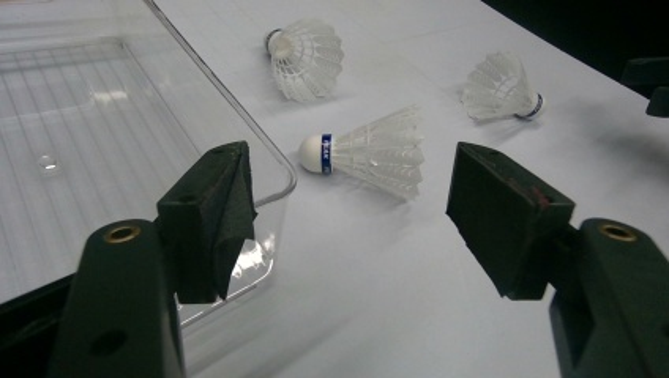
Order point (666, 151) and point (201, 260) by distance to the camera: which is closest?
point (201, 260)
If you measured straight from point (201, 260) to point (295, 126) with a ruler, what would you get?
19.5 cm
Estimate the real-world distance between point (666, 151) and point (303, 281).
42.6 cm
Is distance camera to point (295, 126) smaller than 10 cm?
no
How much distance separates the camera from point (216, 289)?
8.1 cm
Camera-to-point (303, 281) range?
18.1 cm
